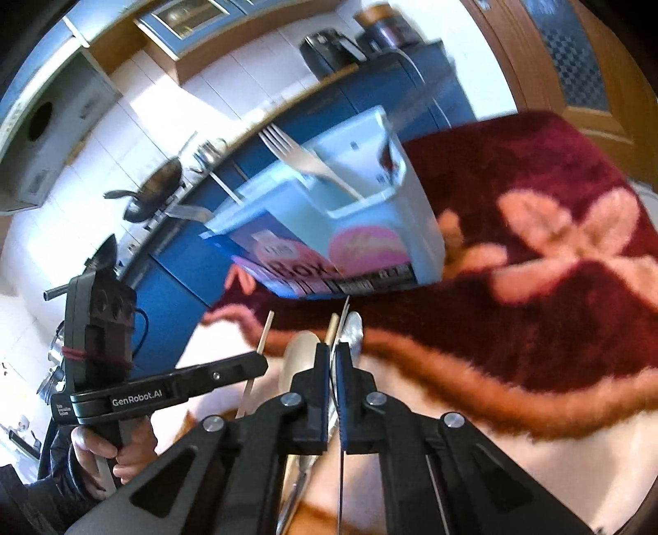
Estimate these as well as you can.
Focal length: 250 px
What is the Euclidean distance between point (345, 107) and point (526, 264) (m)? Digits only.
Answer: 0.871
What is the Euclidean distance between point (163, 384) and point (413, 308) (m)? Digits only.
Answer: 0.163
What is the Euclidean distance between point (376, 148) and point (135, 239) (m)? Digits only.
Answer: 1.257
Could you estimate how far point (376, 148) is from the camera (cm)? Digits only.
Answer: 15.8
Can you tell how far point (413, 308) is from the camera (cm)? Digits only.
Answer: 16.2
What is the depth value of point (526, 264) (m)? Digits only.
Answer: 0.122
